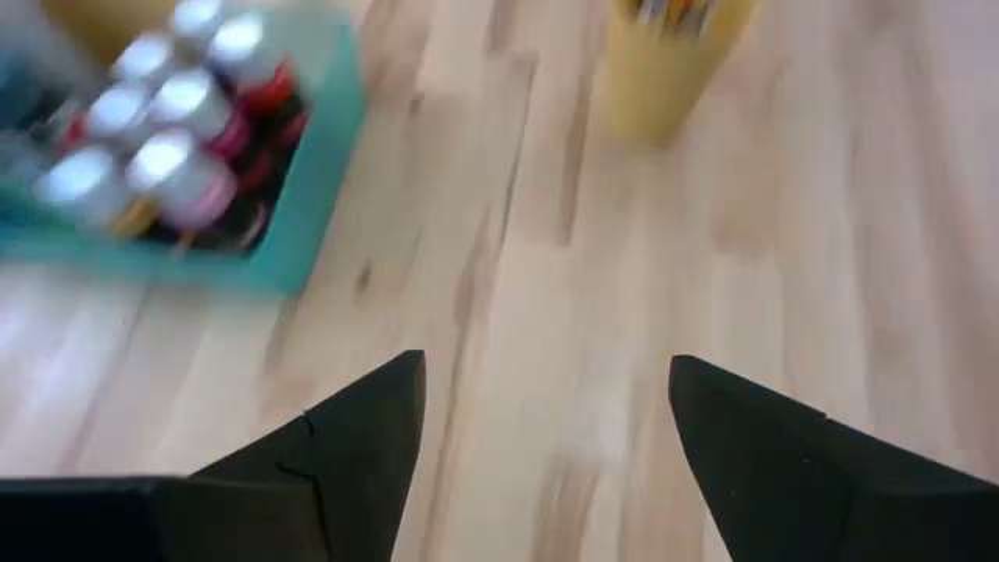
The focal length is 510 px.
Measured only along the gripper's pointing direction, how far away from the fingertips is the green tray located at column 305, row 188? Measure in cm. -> 20.2 cm
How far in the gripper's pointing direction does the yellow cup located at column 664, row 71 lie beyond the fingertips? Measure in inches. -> 8.1 in
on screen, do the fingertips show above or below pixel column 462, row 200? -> Below
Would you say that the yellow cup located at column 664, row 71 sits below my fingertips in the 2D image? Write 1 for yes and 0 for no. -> 0
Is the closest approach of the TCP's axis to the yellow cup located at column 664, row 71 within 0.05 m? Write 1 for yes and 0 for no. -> 0
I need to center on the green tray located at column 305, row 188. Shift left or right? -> Left
